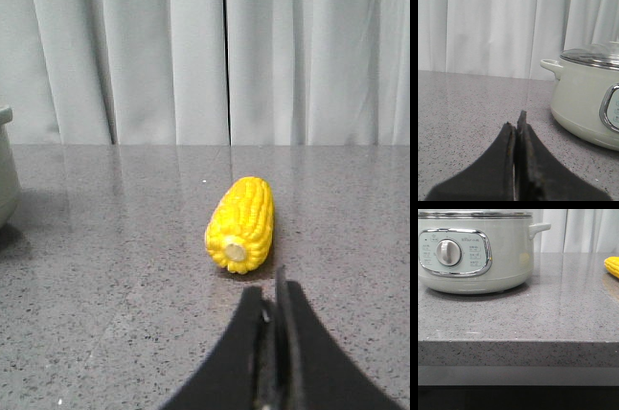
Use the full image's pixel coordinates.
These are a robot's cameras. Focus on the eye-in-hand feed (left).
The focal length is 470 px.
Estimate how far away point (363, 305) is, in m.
0.32
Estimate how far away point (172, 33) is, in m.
0.72
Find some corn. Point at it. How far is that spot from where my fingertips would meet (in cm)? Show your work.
Where the fingertips would meet: at (276, 320), depth ≈ 11.7 cm
Corn: at (240, 223), depth ≈ 35.0 cm
Ahead = object depth - fingertip depth = 35.0 - 11.7 = 23.3 cm
Right of the fingertips ≈ -2.0 cm
Down from the fingertips ≈ -0.8 cm
Straight-line distance = √(ahead² + right² + down²) = √(23.3² + (-2.0)² + (-0.8)²) = 23.4 cm
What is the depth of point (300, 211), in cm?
49.5
